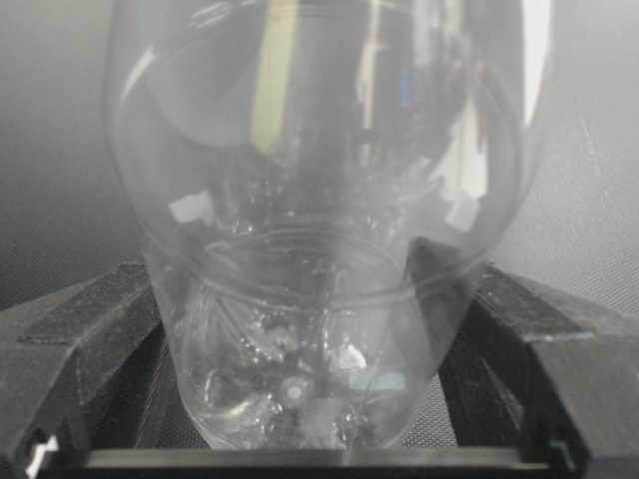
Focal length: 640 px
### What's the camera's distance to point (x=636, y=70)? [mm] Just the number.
215

